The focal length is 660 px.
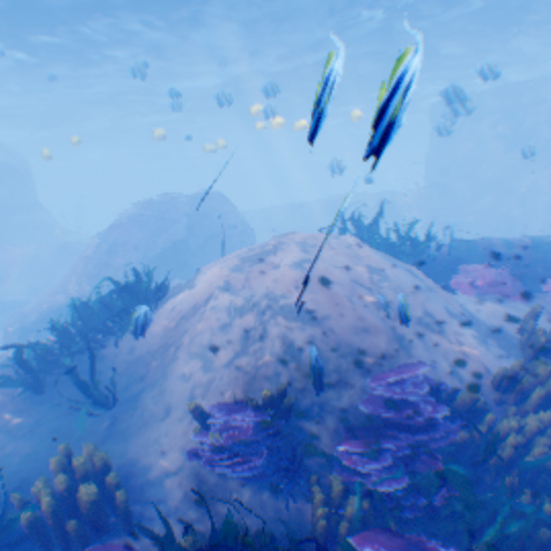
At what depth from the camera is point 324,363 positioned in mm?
8537

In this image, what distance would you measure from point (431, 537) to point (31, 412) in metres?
6.46

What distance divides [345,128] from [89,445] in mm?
50799

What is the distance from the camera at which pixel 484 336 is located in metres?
10.2

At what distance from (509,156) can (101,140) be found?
32.3 meters

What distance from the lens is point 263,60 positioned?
107ft

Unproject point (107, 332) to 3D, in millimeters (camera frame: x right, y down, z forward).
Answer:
(-2938, 978, 11227)

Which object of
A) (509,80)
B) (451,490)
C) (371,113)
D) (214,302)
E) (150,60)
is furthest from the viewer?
(371,113)

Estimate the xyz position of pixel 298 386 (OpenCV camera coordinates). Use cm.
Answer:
(26, 138, 833)

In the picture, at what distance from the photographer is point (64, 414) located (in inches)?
383

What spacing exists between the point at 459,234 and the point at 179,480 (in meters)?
26.8

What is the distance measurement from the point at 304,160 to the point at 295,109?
31.6 meters

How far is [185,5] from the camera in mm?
24073

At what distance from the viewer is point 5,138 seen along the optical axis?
48.3 meters

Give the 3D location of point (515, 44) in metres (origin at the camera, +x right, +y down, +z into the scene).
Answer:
(11.92, -11.68, 33.35)

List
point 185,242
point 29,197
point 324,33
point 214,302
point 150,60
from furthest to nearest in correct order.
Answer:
point 29,197, point 150,60, point 324,33, point 185,242, point 214,302

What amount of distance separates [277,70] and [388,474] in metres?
30.6

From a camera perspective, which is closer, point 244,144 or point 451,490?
point 451,490

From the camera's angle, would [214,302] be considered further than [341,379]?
Yes

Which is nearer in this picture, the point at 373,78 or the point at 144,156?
the point at 373,78

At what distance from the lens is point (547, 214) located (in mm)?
31075

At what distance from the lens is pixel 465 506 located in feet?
20.7

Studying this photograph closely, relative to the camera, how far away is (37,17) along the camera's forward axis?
945 inches
